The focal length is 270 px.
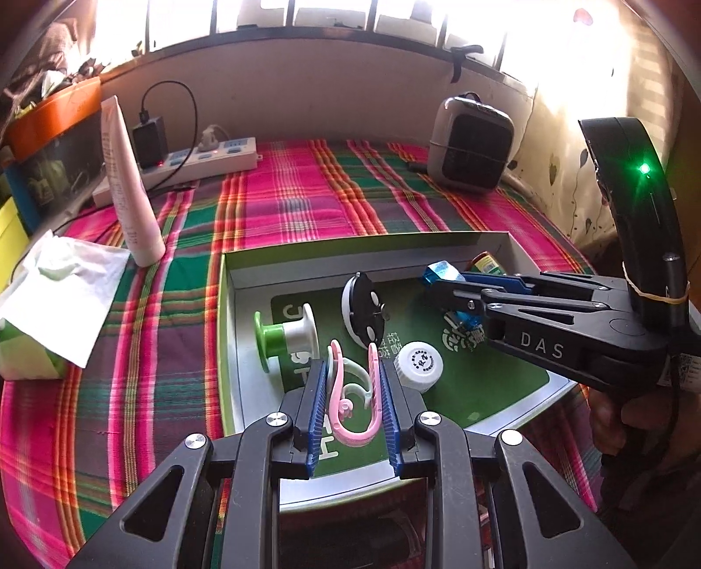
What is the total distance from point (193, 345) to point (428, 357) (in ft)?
0.47

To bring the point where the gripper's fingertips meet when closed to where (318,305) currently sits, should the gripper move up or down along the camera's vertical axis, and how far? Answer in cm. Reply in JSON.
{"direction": "up", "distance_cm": 2.9}

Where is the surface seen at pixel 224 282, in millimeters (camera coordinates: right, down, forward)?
(-75, -9, 150)

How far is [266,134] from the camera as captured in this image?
41.1 cm

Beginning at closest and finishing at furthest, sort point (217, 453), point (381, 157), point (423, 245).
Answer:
point (217, 453) → point (423, 245) → point (381, 157)

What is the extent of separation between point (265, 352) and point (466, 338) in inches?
5.28

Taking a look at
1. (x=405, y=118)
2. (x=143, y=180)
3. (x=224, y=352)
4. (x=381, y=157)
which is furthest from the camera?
(x=405, y=118)

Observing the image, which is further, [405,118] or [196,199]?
[405,118]

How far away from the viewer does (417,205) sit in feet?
0.96

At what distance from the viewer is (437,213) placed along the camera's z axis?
11.36 inches

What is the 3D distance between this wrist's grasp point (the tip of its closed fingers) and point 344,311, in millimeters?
31

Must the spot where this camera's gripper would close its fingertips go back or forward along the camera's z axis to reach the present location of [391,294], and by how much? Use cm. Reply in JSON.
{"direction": "forward", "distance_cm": 6.5}

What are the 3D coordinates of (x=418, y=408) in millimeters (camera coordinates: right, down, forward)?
(23, 37, 82)

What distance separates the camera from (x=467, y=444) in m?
0.06

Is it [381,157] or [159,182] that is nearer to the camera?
[159,182]

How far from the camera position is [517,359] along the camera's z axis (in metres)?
0.17

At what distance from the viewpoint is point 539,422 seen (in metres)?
0.14

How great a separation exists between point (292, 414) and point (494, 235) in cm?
22.0

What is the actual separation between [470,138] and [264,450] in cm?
37.7

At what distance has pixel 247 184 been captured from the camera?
0.28 metres

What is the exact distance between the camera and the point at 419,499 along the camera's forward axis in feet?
0.36

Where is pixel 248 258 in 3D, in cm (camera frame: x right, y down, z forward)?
(-6.5, -2.5, 16.4)

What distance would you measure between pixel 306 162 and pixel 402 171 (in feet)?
0.45

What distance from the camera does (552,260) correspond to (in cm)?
27.2

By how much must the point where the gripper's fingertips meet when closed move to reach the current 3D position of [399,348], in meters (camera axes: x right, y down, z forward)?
(0.032, -0.003, 0.036)

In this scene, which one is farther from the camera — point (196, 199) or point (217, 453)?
point (196, 199)

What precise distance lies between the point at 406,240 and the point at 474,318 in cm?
7.4
